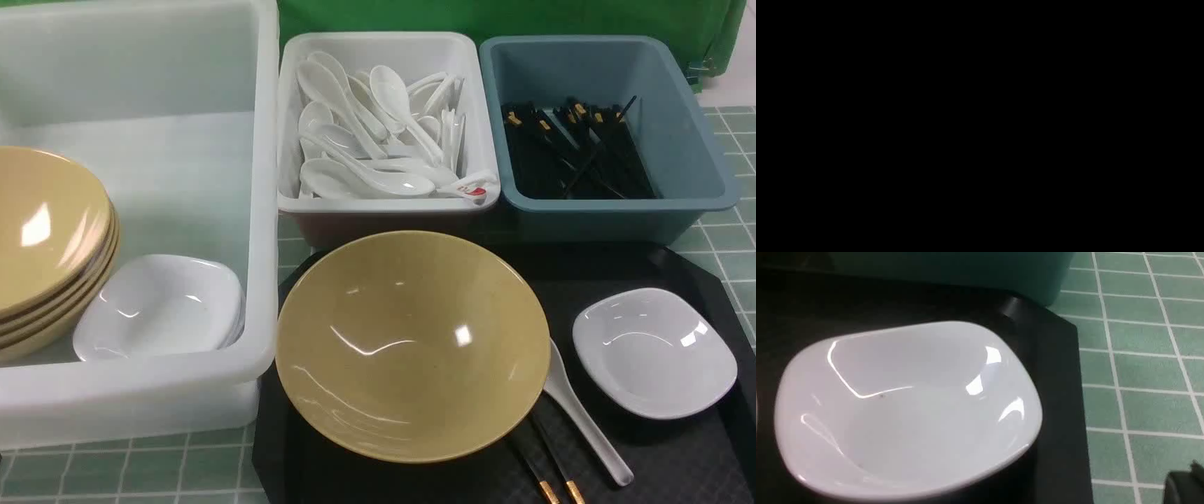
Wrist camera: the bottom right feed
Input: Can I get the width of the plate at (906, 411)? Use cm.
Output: About 13.0cm, judging by the image.
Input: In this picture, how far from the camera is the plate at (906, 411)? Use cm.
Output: About 31.3cm from the camera.
